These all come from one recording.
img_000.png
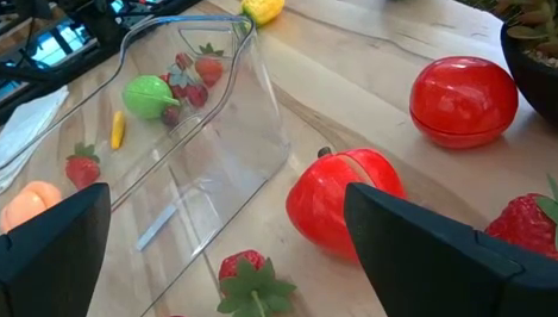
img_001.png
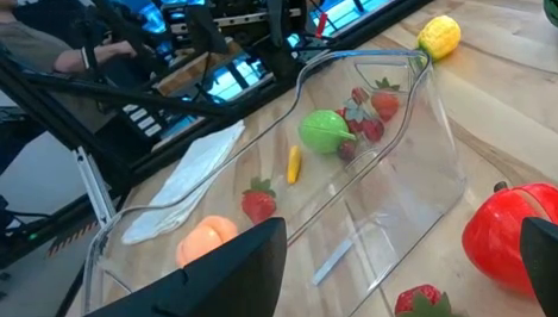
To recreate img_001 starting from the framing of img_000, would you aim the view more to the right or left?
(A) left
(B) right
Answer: A
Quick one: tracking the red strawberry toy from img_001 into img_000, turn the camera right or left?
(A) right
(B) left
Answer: B
